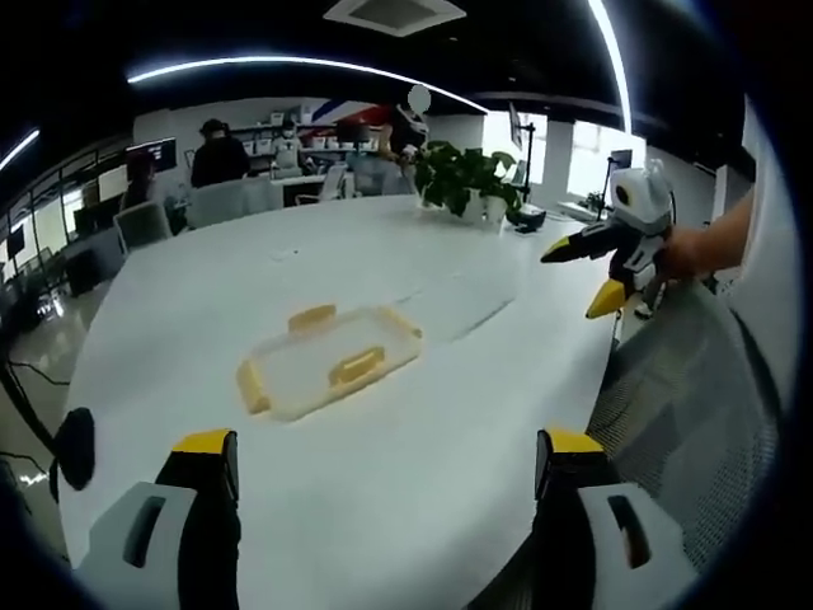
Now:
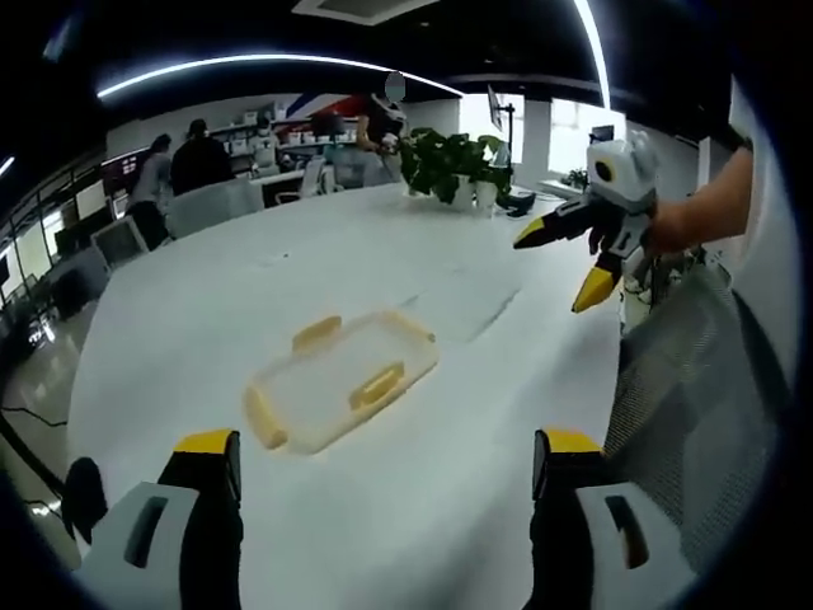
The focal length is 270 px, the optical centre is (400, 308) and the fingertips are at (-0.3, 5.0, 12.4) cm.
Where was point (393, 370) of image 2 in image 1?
[373, 352]
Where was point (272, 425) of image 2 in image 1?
[259, 392]
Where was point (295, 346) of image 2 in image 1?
[291, 327]
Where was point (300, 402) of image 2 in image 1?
[288, 377]
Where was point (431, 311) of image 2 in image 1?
[423, 311]
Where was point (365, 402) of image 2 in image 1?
[342, 379]
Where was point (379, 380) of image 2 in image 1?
[359, 360]
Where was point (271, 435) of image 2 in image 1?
[255, 401]
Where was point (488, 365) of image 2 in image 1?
[470, 362]
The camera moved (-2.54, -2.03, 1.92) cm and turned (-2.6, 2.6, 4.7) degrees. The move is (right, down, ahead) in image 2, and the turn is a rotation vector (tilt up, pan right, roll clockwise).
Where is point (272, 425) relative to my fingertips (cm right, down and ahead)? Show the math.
Same point in image 1: (259, 392)
Lens distortion: too large to triangulate
Depth by eye ~ 19.6 cm
Right of the camera ~ -10.9 cm
Down from the camera ~ 9.9 cm
From the fingertips = (right, down, depth) - fingertips = (-10.9, 9.9, 19.6) - (-0.3, 5.0, 12.4) = (-10.6, 4.9, 7.2) cm
Would the fingertips close on that exact spot? no
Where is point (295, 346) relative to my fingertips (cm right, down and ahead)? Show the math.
Same point in image 1: (291, 327)
Lens distortion: small
With the camera's turn undone = (291, 327) rotated by (2.6, -2.6, -4.7) degrees = (278, 324)
Shift in y = 324 - 346 = -22 px
Pixels from centre = 324 - 308 = 16 px
Depth = (focal length * move down - pixels from centre * move ahead) / shift = (270 * (-2.03) - 16 * 1.92) / (-22) = (-548.1 - 30.72) / (-22) = -578.82 / (-22) = 26.3 cm
Right of the camera ~ -10.9 cm
Down from the camera ~ 3.9 cm
From the fingertips = (right, down, depth) - fingertips = (-10.9, 3.9, 26.3) - (-0.3, 5.0, 12.4) = (-10.6, -1.1, 13.9) cm
Would the fingertips close on that exact spot? no
